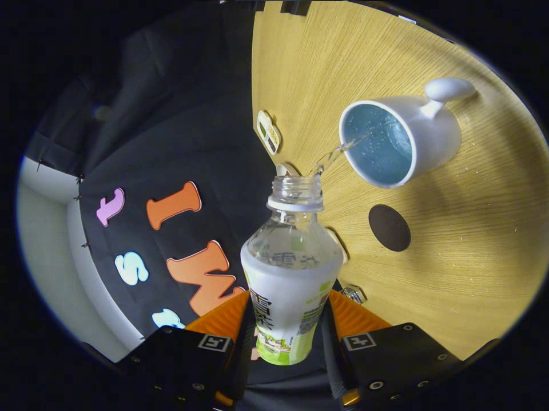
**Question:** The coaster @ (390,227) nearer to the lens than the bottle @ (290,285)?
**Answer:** No

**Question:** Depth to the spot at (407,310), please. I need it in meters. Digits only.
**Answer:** 0.330

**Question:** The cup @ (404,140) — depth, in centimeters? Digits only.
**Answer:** 19.3

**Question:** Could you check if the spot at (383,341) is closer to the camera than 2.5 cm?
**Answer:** No

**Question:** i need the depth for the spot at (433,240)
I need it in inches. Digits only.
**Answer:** 8.8

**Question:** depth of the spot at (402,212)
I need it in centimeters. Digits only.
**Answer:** 27.4

